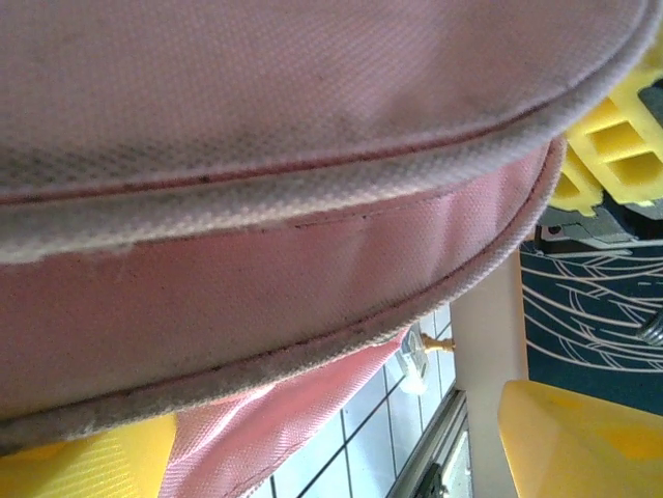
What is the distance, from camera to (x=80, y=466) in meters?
0.060

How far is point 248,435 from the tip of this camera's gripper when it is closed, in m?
0.060

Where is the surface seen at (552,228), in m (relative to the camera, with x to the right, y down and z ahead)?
(0.088, -0.009, 0.161)

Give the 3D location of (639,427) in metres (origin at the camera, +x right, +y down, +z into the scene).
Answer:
(0.055, 0.031, 0.071)

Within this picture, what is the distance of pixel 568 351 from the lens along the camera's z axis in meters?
0.673

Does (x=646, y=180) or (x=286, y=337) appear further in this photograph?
(x=646, y=180)

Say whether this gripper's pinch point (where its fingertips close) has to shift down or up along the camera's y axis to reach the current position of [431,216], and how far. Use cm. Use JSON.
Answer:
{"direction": "up", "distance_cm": 4.1}

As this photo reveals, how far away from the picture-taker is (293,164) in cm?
6.0

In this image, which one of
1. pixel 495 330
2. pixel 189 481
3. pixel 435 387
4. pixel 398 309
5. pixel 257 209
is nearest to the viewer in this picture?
pixel 257 209

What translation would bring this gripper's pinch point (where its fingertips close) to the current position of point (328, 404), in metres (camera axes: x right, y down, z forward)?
(-0.002, 0.022, 0.058)

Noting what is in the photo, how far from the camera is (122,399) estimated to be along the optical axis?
0.065 m

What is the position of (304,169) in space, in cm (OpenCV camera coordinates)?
(-0.4, -1.2, 6.1)

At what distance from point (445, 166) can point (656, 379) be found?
756 mm

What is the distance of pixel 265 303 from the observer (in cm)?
7.3

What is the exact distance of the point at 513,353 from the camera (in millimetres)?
710

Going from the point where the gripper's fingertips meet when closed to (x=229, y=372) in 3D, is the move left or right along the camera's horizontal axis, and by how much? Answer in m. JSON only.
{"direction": "left", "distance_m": 0.019}

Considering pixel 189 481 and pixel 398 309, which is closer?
pixel 398 309

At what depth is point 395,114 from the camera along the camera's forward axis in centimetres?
6.4

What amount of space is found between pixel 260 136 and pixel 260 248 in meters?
0.020

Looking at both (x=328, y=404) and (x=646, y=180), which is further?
(x=328, y=404)

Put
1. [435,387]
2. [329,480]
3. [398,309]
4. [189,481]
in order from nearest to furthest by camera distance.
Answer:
[398,309] < [189,481] < [329,480] < [435,387]

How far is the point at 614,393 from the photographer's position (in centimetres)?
64.4

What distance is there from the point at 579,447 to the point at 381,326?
38 millimetres

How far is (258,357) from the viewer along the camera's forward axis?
0.074 metres

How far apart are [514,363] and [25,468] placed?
30.21 inches

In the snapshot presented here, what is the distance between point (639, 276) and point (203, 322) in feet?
2.427

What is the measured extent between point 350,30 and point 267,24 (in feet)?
0.043
